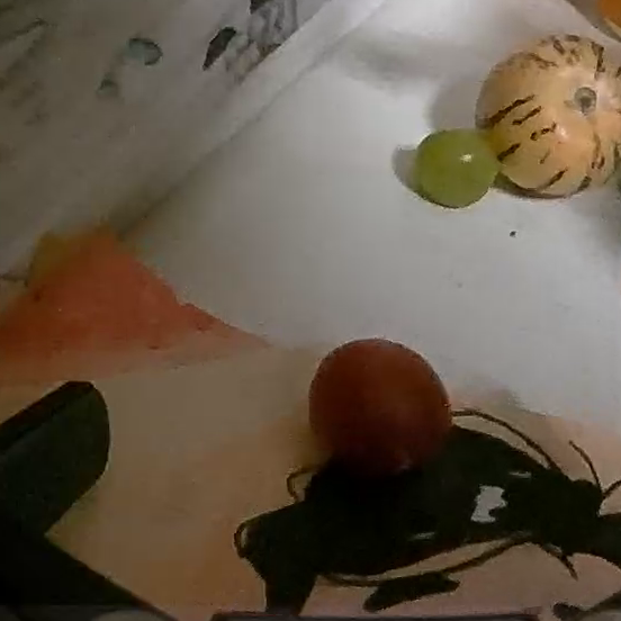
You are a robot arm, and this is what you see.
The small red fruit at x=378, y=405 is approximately 3 centimetres in width.
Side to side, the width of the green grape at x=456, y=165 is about 3 centimetres.
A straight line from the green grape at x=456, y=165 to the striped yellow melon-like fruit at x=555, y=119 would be 3 centimetres long.
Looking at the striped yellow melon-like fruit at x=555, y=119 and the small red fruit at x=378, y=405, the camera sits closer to the small red fruit.
